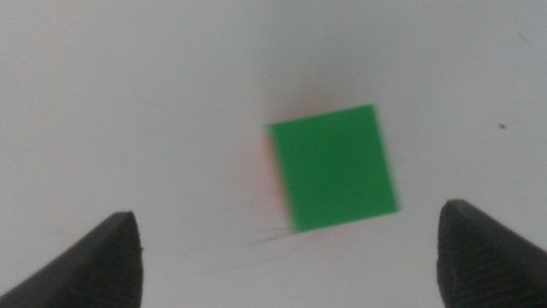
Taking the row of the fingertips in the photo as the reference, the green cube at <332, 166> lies above it.
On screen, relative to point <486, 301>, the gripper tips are higher.
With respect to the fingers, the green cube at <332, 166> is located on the right.
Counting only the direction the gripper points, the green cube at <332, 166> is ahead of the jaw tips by 7.9 cm.
